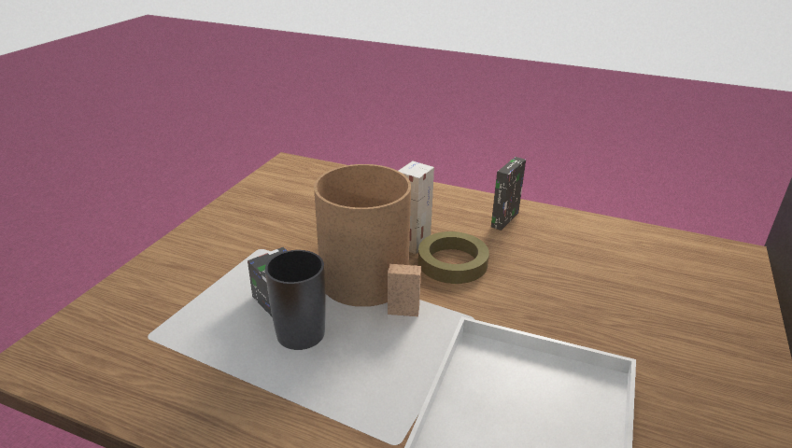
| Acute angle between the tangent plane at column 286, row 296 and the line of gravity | 1° |
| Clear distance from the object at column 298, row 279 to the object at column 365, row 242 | 1.7 inches |
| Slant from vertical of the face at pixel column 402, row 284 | 0° |
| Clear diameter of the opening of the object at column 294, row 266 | 2.6 inches |
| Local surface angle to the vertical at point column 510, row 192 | 0° |
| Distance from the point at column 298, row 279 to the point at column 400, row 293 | 5.4 inches |
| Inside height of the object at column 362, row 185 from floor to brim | 6.1 inches |
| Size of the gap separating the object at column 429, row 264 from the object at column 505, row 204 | 3.0 inches |
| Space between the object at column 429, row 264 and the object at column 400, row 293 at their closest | 2.7 inches |
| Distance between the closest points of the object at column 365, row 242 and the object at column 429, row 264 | 0.9 inches |
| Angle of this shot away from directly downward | 59° |
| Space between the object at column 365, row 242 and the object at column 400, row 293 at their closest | 0.2 inches |
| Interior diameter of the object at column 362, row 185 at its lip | 4.9 inches |
